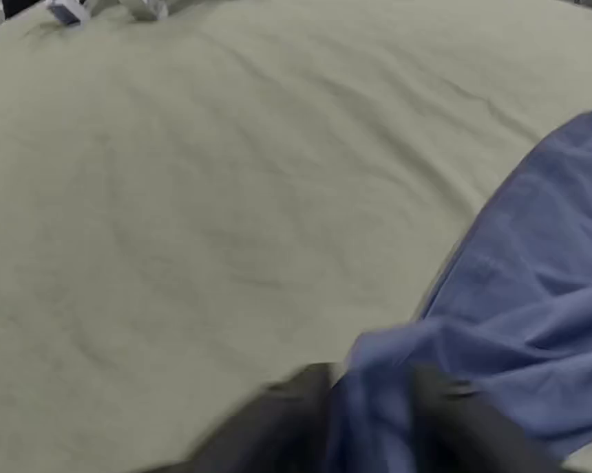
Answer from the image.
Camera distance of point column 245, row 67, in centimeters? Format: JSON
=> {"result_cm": 36.4}
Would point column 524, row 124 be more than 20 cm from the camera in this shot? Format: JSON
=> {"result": true}
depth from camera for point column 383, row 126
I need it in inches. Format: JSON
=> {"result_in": 11.5}
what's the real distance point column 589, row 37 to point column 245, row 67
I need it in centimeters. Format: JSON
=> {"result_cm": 58.5}
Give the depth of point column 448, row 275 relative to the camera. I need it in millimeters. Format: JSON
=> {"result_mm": 199}
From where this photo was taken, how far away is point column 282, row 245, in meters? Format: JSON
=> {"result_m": 0.222}
